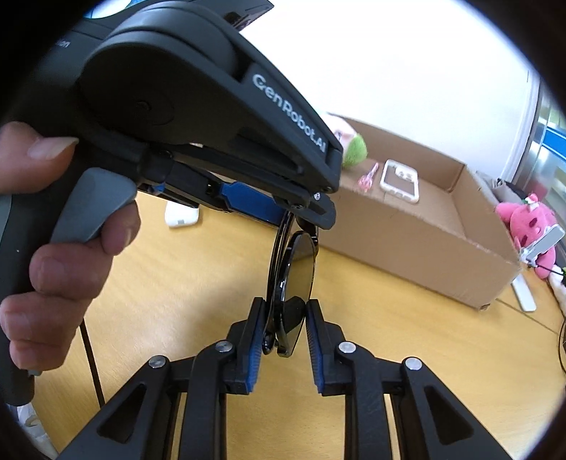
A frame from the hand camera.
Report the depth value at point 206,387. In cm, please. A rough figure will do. 5cm.
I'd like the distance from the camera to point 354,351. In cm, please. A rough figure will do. 7cm.
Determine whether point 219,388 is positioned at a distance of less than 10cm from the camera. Yes.
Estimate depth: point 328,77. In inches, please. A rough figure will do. 31in.
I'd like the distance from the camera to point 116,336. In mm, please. 130mm.
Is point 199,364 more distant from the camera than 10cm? No.
